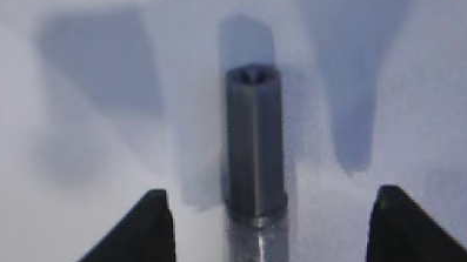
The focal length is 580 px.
What is the two-direction offset between the gripper axis and the silver glitter glue tube? Use cm.
0.3 cm to the left and 0.1 cm up

